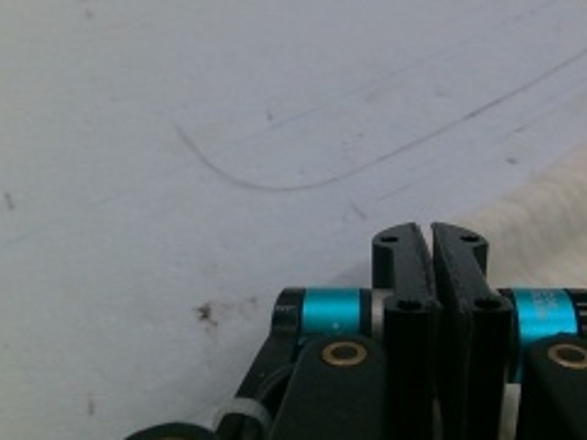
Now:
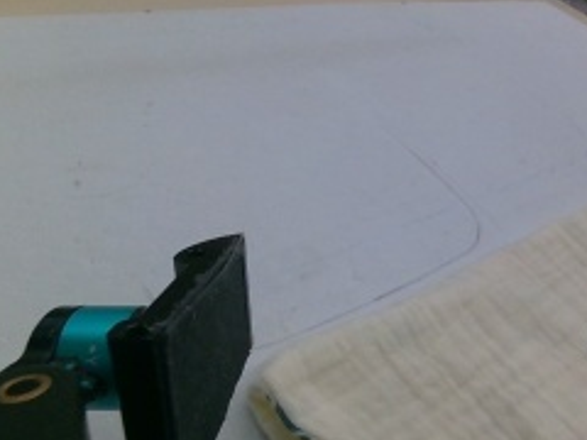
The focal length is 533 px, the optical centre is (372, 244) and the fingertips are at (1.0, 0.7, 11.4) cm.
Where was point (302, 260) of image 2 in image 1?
[367, 78]
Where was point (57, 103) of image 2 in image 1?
out of view
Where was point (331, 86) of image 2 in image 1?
out of view
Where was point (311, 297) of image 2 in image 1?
[383, 120]
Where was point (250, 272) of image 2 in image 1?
[304, 100]
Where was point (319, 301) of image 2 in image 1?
[393, 126]
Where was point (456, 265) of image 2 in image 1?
[574, 68]
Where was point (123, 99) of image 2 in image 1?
out of view
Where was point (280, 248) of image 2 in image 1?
[337, 66]
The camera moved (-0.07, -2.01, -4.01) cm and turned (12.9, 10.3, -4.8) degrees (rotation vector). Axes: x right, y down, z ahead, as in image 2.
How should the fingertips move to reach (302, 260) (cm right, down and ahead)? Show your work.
In image 1: (367, 78)
Lens distortion: small
Corrected for the turn = (367, 78) rotated by (-12.9, -10.3, 4.8) degrees = (281, 198)
Shift in y = 198 - 260 = -62 px
Pixels from centre = 198 - 244 = -46 px
Depth = (focal length * move down - pixels from centre * move ahead) / shift = (533 * (-2.01) - (-46) * (-4.01)) / (-62) = (-1071.33 - 184.46) / (-62) = -1255.79 / (-62) = 20.3 cm
Right of the camera = (x - centre x) * depth / focal length = (302 - 372) * 20.3 / 533 = -2.7 cm
Down from the camera = (y - centre y) * depth / focal length = (260 - 244) * 20.3 / 533 = 0.6 cm
From the fingertips = (right, down, depth) - fingertips = (-2.7, 0.6, 20.3) - (1.0, 0.7, 11.4) = (-3.7, -0.1, 8.9) cm
If I closed now, would that point be between the fingertips? no
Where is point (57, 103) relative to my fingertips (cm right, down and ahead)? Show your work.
In image 1: out of view, so can't triangulate
Depth ~ 22.7 cm
Right of the camera ~ -13.6 cm
Down from the camera ~ -6.1 cm
From the fingertips = (right, down, depth) - fingertips = (-13.6, -6.1, 22.7) - (1.0, 0.7, 11.4) = (-14.6, -6.8, 11.3) cm
If I closed now, would that point be between the fingertips? no
